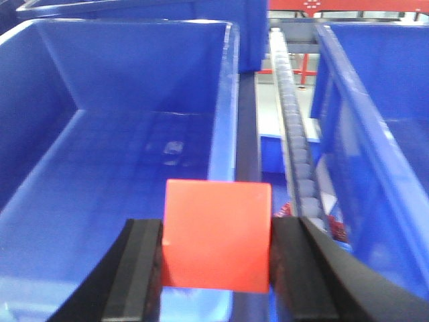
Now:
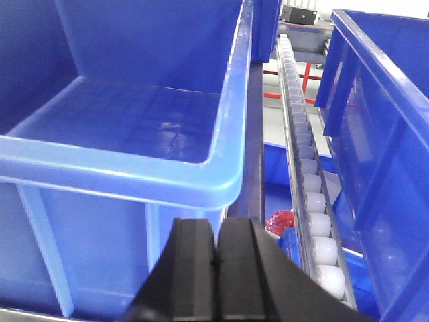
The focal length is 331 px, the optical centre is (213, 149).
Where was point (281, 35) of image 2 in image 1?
[273, 29]
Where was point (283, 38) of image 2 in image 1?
[275, 33]
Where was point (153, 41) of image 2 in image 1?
[145, 72]
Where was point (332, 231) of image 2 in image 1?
hidden
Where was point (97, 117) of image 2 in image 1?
[101, 157]
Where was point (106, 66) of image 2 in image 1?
[103, 98]
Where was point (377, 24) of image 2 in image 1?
[364, 35]
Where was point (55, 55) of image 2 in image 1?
[53, 95]
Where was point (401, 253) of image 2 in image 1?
hidden
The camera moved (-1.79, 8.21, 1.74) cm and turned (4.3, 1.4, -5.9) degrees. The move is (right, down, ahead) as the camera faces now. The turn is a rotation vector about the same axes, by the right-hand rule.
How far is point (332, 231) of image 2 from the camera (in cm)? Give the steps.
Match in image 1: hidden, so can't triangulate
Depth by eye ≈ 38.0 cm
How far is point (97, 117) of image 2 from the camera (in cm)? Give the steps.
Match in image 1: (101, 157)
Lens distortion: small
Without the rotation = (101, 157) rotated by (-4.3, -1.4, 5.9) degrees = (90, 170)
Parallax in y = 170 - 117 = 53 px
Pixels from centre = 170 - 149 = 21 px
Depth = (focal length * move down - pixels from centre * move ahead) / parallax = (331 * 8.21 - 21 * 1.74) / 53 = (2717.51 - 36.54) / 53 = 2680.97 / 53 = 50.6 cm
